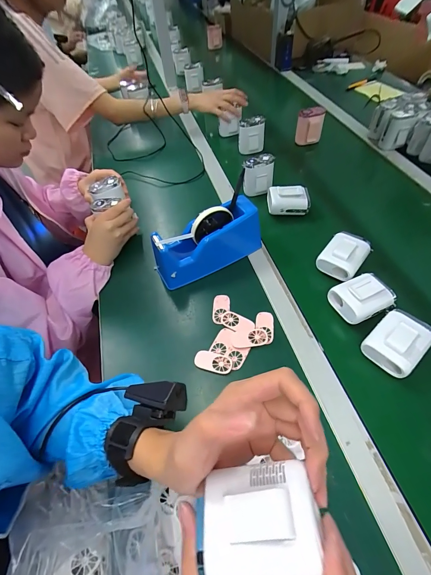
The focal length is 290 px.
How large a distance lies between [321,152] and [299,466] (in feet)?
2.867

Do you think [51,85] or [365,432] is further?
[51,85]

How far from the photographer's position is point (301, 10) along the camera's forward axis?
3.625 ft

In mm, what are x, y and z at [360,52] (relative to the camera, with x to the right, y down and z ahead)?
(604, -976, 1214)

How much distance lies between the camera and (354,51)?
1235 mm

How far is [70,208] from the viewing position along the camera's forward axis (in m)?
0.733

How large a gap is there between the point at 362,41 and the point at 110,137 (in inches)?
43.60

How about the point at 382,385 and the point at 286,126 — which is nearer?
the point at 382,385

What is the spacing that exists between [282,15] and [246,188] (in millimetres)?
849

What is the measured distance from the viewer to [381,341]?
1.338 ft

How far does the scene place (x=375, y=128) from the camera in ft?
2.551

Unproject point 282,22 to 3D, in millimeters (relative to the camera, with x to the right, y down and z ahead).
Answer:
(247, -979, 1079)

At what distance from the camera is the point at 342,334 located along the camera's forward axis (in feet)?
1.580

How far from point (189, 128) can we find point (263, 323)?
0.731 metres

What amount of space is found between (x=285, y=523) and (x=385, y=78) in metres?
1.415

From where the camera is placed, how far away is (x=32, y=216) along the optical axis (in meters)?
0.650

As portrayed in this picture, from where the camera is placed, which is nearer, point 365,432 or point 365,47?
point 365,432

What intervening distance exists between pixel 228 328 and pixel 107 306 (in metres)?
0.236

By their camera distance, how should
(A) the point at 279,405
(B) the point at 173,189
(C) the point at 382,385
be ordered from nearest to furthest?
(A) the point at 279,405 < (C) the point at 382,385 < (B) the point at 173,189

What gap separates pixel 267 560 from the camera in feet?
0.587

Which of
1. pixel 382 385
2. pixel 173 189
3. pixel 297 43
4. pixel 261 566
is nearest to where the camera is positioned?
pixel 261 566

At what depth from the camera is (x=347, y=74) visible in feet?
3.693

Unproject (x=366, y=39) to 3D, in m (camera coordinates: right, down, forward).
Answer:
(0.613, -1.009, 1.189)
